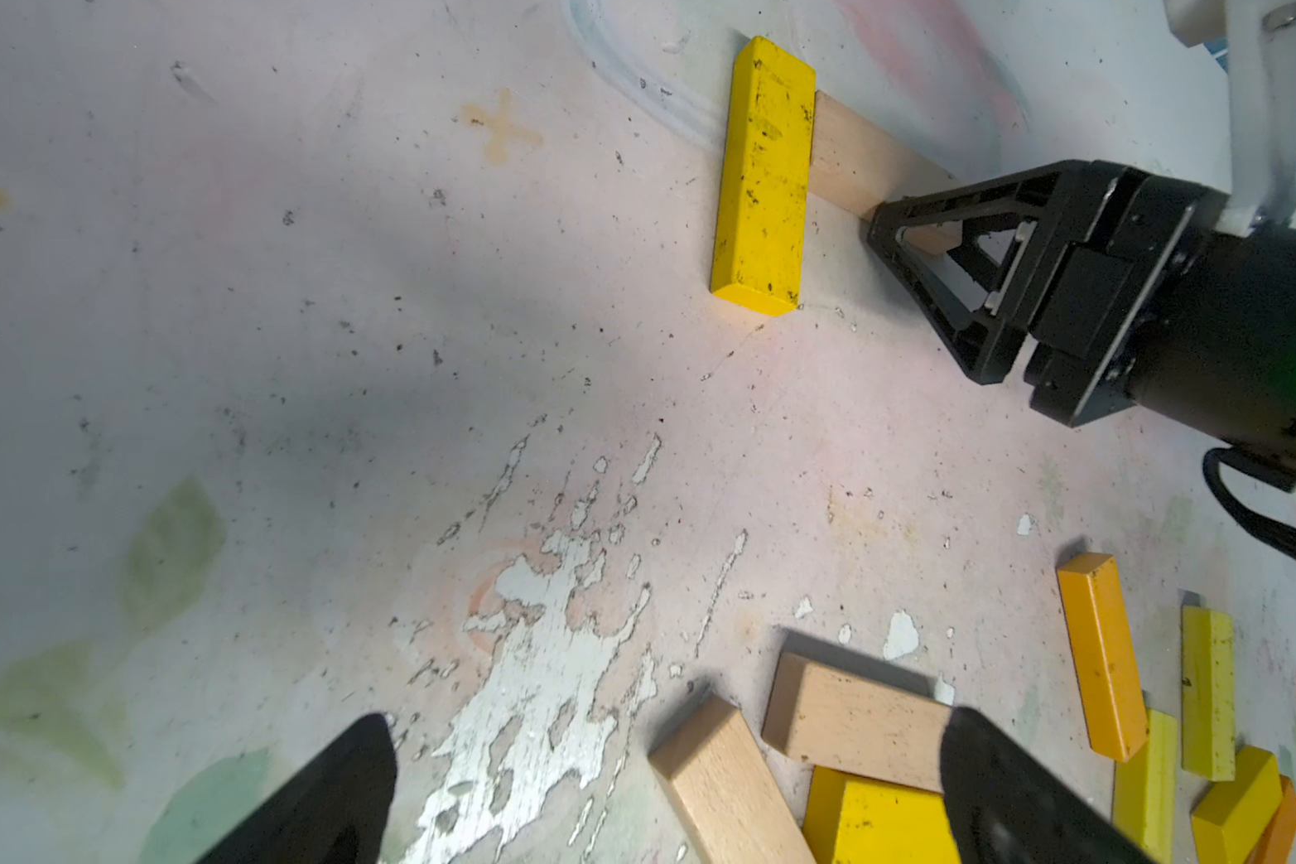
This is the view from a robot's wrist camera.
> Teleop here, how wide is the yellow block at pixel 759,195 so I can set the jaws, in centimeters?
3.3cm, roughly.
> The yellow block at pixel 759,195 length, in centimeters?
9.6cm, roughly.
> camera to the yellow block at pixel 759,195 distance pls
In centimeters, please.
Somewhere near 19.8cm.
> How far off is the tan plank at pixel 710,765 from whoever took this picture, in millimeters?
170mm, roughly.
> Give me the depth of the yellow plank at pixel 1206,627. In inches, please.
The camera is 13.1in from the yellow plank at pixel 1206,627.
